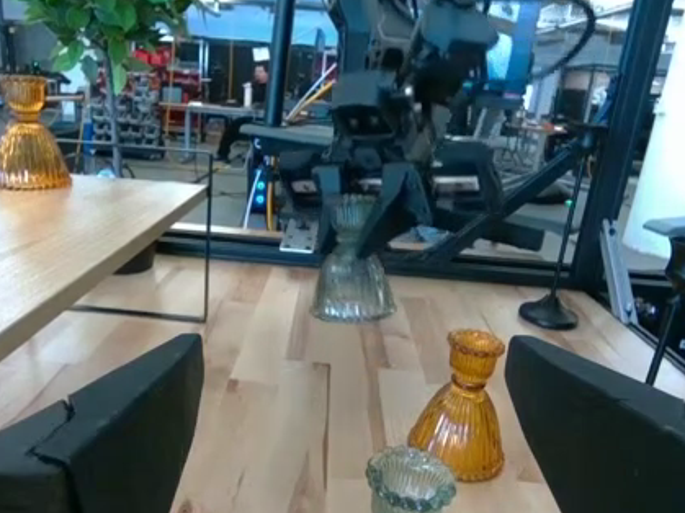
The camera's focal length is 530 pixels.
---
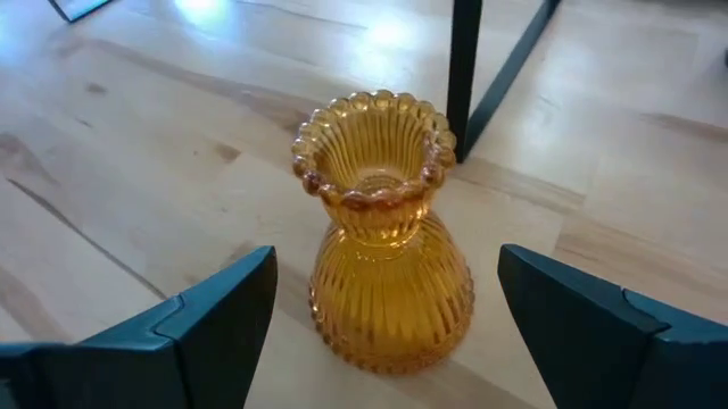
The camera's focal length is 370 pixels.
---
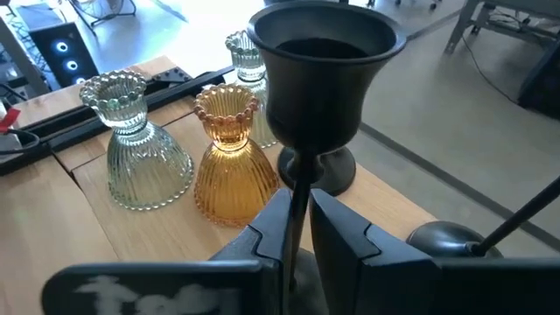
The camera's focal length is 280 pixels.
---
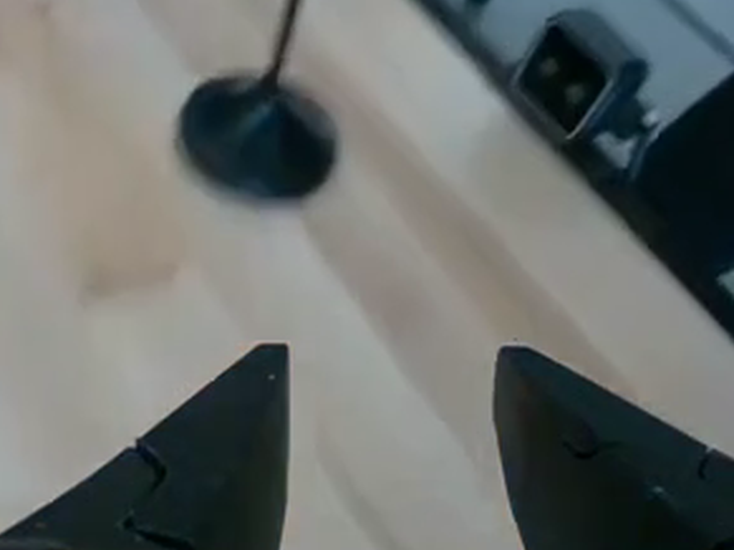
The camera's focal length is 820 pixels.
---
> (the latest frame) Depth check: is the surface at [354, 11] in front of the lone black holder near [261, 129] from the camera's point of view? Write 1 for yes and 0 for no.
0
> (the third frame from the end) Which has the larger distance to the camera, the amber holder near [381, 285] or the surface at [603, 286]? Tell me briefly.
It's the amber holder near [381, 285].
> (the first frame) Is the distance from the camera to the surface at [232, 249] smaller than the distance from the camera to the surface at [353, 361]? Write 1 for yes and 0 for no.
0
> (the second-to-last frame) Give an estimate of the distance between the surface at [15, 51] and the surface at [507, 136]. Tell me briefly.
My estimate is 262 centimetres.
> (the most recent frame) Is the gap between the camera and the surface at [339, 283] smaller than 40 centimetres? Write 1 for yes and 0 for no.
1
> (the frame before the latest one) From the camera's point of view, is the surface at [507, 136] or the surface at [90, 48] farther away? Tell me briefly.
The surface at [90, 48] is farther.
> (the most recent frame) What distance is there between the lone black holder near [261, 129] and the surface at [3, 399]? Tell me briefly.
Approximately 14 centimetres.
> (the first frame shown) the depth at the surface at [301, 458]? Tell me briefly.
Its depth is about 36 centimetres.
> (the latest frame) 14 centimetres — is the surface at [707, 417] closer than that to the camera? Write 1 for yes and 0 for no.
0
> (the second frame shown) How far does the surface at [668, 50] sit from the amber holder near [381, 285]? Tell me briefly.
Approximately 25 centimetres.
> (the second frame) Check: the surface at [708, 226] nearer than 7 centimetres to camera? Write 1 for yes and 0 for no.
0
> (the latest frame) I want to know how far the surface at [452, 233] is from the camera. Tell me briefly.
I'd estimate 34 centimetres.
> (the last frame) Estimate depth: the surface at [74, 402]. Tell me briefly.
It's roughly 26 centimetres from the lens.
